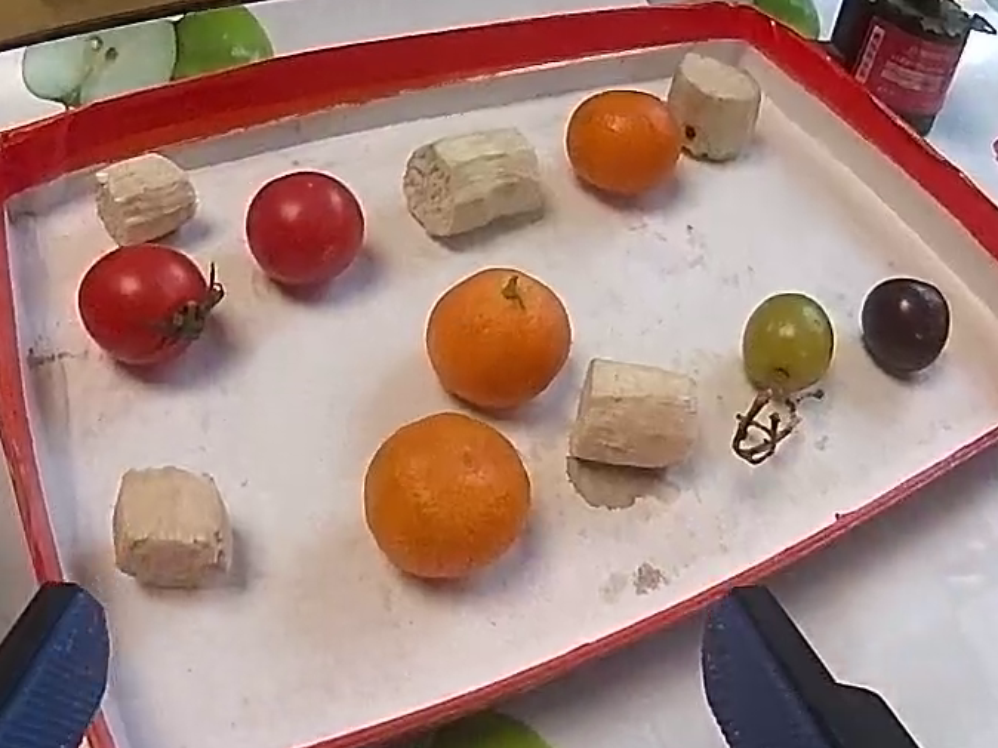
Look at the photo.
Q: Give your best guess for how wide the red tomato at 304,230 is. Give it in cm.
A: Around 3.1cm across.
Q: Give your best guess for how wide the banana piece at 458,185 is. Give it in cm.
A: Maybe 2.8cm.
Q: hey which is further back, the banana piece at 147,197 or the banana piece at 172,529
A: the banana piece at 147,197
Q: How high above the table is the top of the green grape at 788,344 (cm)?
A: Its top is 2.4cm up.
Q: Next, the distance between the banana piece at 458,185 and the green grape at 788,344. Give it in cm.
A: Straight line: 10.2cm.
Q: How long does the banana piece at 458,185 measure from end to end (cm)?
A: I make the banana piece at 458,185 about 4.1cm.
